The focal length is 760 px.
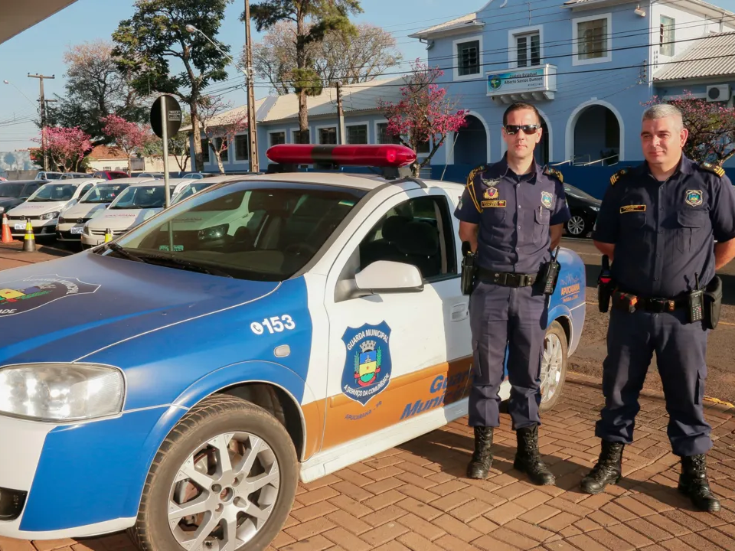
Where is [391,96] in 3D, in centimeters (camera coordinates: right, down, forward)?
(121, -899, 3834)

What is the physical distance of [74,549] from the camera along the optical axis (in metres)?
3.28

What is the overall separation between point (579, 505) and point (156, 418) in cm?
225

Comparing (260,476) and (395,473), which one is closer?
(260,476)

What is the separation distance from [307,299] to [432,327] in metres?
0.88

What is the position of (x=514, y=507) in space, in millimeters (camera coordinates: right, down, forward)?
(735, 1166, 3839)

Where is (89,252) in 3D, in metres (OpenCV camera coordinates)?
(-1.59, -0.13, 4.33)

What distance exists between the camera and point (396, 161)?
429 cm

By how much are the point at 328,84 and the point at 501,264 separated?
49065 mm

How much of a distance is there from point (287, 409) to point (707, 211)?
225 centimetres

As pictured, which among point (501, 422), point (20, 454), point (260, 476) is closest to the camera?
point (20, 454)

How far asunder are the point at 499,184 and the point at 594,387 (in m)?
2.67

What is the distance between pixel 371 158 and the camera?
439 centimetres

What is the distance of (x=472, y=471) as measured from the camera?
4.16 meters

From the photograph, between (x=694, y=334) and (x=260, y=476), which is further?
(x=694, y=334)

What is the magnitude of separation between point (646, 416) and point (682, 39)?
29.2 m

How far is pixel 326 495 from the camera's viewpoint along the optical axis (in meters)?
3.92

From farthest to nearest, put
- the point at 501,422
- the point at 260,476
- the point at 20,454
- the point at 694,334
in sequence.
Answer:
1. the point at 501,422
2. the point at 694,334
3. the point at 260,476
4. the point at 20,454

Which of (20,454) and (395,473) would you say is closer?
(20,454)

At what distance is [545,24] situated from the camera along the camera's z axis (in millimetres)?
31705

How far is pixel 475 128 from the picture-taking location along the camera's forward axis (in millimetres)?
36352

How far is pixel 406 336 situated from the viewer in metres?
3.84

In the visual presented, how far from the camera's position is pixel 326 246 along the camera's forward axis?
367 cm
